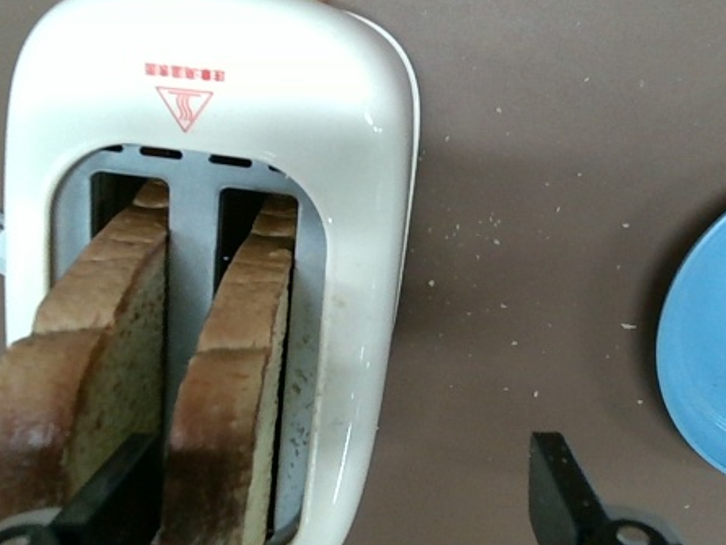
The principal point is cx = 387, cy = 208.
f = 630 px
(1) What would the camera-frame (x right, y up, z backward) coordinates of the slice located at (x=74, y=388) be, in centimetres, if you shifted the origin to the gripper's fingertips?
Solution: (-6.3, 2.0, 1.8)
